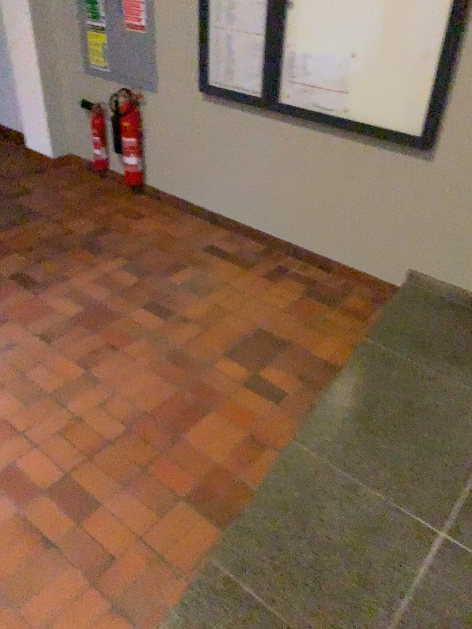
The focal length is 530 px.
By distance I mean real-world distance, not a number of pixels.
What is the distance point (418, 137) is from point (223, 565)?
2.11 meters

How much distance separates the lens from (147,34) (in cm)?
347

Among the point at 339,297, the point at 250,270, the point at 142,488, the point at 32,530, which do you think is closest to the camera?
the point at 32,530

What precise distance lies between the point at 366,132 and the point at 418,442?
63.8 inches

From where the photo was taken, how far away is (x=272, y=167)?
3.26 metres

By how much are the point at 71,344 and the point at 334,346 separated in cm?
131

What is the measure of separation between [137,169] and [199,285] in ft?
4.46

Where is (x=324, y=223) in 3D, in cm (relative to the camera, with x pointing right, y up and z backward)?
(54, 51, -318)

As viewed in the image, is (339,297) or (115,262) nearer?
(339,297)

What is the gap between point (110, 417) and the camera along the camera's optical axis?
2219mm

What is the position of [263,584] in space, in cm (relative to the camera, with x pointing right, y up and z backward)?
(8, -80, -151)

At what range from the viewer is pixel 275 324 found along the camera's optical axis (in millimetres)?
2777

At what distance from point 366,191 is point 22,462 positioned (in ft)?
7.10

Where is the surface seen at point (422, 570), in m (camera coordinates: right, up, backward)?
(0.56, -0.78, -1.56)

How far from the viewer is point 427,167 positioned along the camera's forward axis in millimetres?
2611

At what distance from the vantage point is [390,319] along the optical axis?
2.60 m

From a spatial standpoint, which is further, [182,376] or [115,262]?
[115,262]

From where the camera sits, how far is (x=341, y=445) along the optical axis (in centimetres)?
194

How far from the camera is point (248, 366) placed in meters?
2.50

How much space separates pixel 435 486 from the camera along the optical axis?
180cm

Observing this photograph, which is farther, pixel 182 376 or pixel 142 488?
pixel 182 376

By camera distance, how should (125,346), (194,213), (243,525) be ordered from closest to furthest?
(243,525), (125,346), (194,213)

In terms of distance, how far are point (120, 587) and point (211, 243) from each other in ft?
7.36
